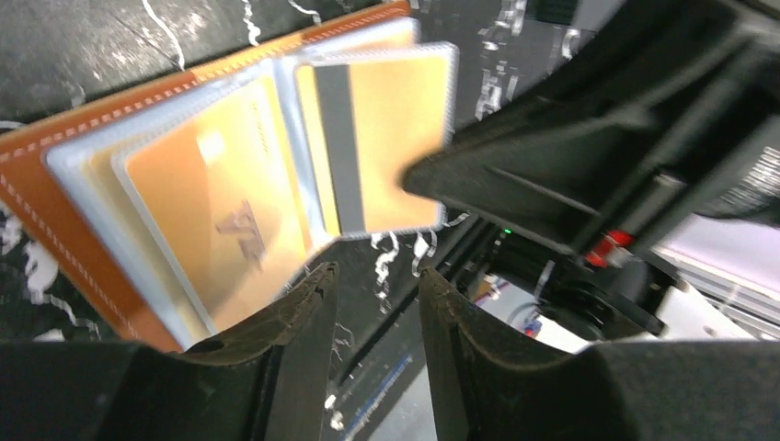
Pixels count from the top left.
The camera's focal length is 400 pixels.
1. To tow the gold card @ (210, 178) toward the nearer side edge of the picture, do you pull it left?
Yes
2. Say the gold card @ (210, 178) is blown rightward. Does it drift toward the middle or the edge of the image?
The middle
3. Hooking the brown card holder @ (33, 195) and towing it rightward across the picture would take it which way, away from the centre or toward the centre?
Toward the centre
